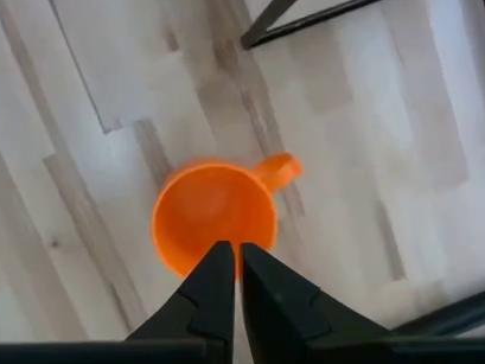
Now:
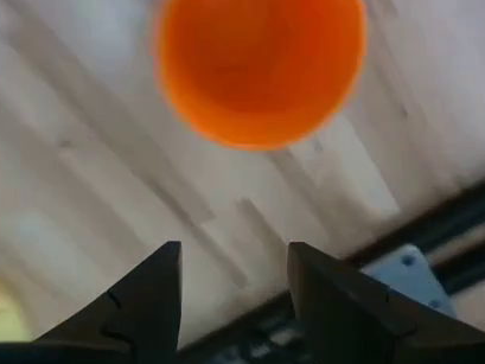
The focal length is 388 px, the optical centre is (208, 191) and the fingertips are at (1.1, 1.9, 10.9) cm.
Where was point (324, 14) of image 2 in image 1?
[256, 210]
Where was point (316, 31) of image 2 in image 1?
[250, 218]
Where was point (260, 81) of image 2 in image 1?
[210, 237]
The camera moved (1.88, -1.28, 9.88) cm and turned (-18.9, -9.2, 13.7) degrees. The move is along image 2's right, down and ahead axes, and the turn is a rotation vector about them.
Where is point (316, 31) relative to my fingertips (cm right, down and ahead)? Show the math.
In image 1: (250, 218)
Lens distortion: small, but the point shifts too little to triangulate reliably
Estimated depth: about 18.9 cm
Right of the camera = (x - centre x) * depth / focal length = (316 - 208) * 18.9 / 388 = 5.3 cm
Down from the camera = (y - centre y) * depth / focal length = (31 - 191) * 18.9 / 388 = -7.8 cm
From the fingertips = (right, down, depth) - fingertips = (5.3, -7.8, 18.9) - (1.1, 1.9, 10.9) = (4.2, -9.7, 8.0) cm
Between the fingers? no
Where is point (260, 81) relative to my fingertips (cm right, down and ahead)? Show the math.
In image 1: (210, 237)
Lens distortion: small, but the point shifts too little to triangulate reliably
Estimated depth: about 24.3 cm
Right of the camera = (x - centre x) * depth / focal length = (260 - 208) * 24.3 / 388 = 3.3 cm
Down from the camera = (y - centre y) * depth / focal length = (81 - 191) * 24.3 / 388 = -6.9 cm
From the fingertips = (right, down, depth) - fingertips = (3.3, -6.9, 24.3) - (1.1, 1.9, 10.9) = (2.2, -8.8, 13.4) cm
Between the fingers? no
